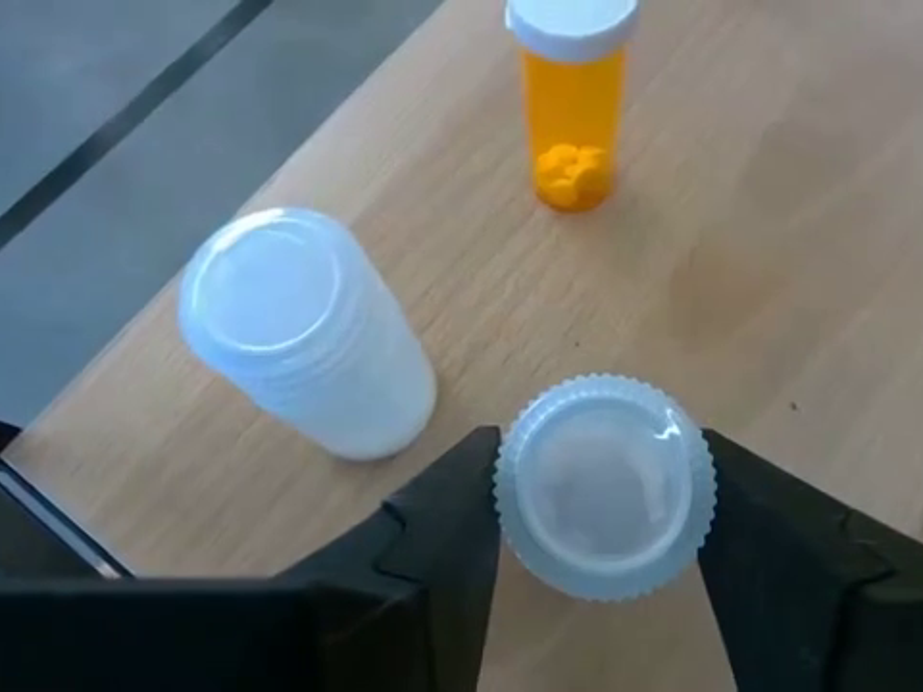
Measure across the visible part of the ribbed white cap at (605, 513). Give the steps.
Physical span ≈ 3.1 cm
Edge pixels: (605, 375), (605, 600)
Span in pixels = 600 - 375 = 225 px
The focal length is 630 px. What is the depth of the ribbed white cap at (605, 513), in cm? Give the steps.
Distance from the camera = focal length · physical span / span in pixels = 630 · 3.1 / 225 = 8.7 cm
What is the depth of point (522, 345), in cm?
16.0
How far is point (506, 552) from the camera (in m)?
0.140
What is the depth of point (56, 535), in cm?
11.7
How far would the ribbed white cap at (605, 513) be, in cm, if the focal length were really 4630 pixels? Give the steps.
Distance from the camera = focal length · physical span / span in pixels = 4630 · 3.1 / 225 = 63.8 cm
